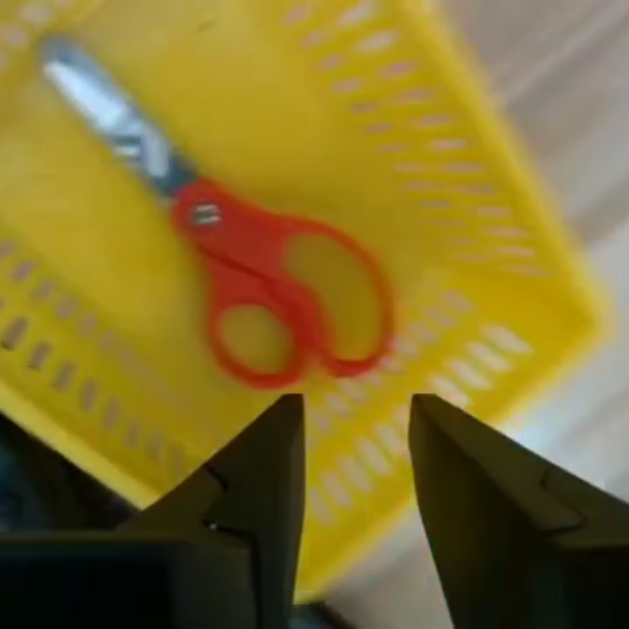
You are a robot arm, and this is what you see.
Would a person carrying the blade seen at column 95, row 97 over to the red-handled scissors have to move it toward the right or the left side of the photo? right
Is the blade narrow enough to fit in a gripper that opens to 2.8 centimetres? yes
